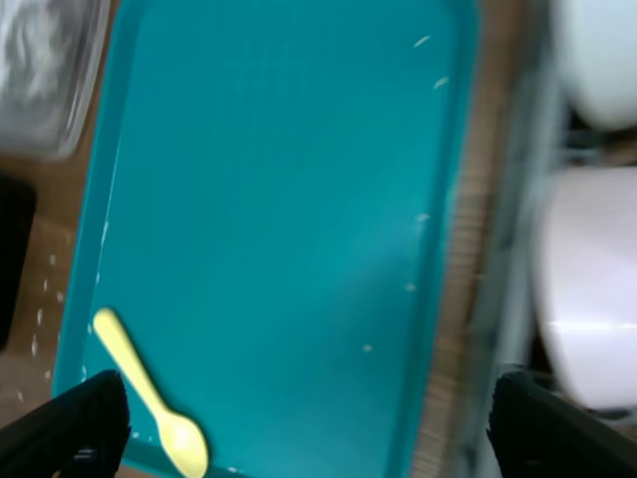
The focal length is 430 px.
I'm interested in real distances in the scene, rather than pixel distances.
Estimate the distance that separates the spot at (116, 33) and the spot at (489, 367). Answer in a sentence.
As the crow flies, the spot at (116, 33) to the spot at (489, 367) is 39 cm.
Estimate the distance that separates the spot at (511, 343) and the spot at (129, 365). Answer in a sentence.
As the crow flies, the spot at (511, 343) to the spot at (129, 365) is 30 cm.
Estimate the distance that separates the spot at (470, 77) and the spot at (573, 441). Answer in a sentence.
As the crow flies, the spot at (470, 77) to the spot at (573, 441) is 27 cm.
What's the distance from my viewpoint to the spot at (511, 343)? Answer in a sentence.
Seen from the camera, the spot at (511, 343) lies at a depth of 20 cm.
